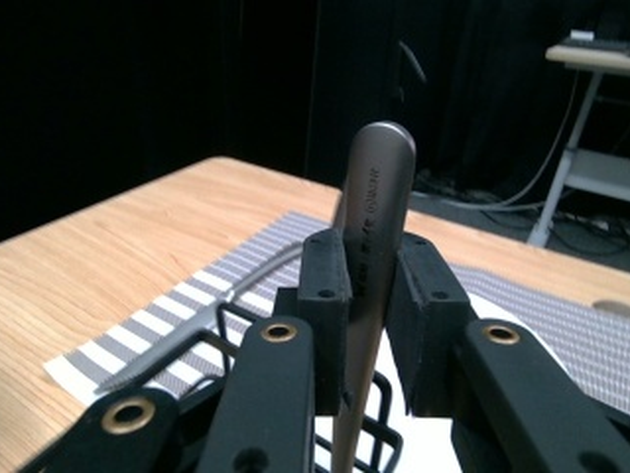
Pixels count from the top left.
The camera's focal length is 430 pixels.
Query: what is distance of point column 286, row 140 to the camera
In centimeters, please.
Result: approx. 150.9 centimeters
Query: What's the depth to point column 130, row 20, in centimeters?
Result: approx. 119.1 centimeters
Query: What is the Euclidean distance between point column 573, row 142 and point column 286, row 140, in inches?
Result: approx. 40.7 inches
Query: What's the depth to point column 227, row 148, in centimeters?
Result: approx. 152.0 centimeters
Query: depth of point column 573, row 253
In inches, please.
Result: approx. 63.7 inches
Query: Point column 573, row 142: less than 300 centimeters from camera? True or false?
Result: true
